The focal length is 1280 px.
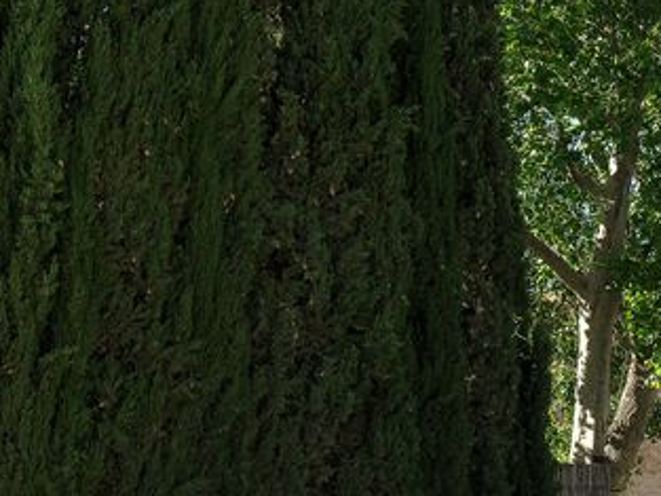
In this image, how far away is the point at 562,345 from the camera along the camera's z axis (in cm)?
2561

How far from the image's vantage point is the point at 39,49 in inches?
209

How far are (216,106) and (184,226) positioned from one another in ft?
2.04

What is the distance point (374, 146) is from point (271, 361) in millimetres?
1671

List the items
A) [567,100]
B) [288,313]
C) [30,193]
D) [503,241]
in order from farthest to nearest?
[567,100] → [503,241] → [288,313] → [30,193]

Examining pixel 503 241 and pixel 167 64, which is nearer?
pixel 167 64

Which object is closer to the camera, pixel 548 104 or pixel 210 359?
pixel 210 359

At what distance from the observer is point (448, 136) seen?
347 inches

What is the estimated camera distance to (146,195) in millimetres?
5664

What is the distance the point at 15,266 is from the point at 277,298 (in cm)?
184

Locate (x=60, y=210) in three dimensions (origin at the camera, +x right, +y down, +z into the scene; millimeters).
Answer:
(-1116, -158, 5332)

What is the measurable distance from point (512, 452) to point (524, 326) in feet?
3.58

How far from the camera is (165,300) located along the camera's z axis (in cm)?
580

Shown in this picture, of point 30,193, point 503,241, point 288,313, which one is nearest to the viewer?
point 30,193

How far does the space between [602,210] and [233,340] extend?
44.7 feet

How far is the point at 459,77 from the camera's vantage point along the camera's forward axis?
9.34 metres

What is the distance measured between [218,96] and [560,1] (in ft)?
30.9

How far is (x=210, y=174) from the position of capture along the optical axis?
6.08m

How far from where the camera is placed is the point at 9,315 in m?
5.25

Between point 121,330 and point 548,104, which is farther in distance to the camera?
point 548,104

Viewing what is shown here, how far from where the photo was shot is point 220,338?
6053 mm

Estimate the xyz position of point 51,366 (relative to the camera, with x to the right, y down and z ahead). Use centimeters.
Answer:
(-114, 48, 527)

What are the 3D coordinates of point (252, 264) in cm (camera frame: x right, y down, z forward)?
(-39, 8, 638)
